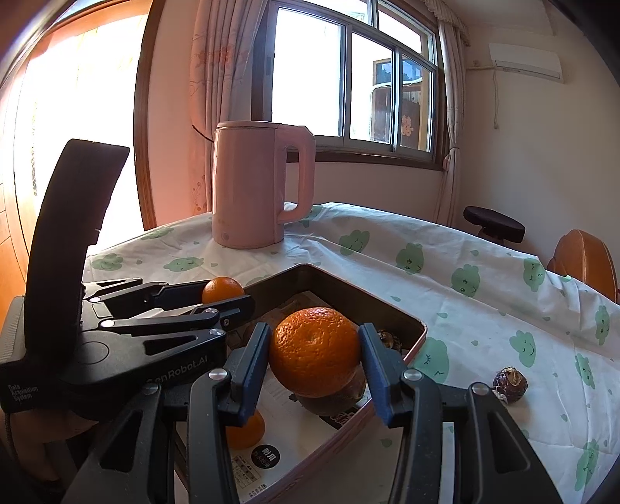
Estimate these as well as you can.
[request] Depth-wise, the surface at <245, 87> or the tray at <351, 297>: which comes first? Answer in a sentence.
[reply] The closer one is the tray at <351, 297>.
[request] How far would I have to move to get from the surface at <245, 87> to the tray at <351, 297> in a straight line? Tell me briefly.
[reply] Around 1078 mm, point to point.
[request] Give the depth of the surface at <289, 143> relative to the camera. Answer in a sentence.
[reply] It's 336 mm away.
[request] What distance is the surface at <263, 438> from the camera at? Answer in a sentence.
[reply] That's 130 mm.
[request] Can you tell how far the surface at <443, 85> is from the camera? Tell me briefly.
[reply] 1483 mm, roughly.
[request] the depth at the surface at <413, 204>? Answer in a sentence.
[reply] I'd say 1852 mm.
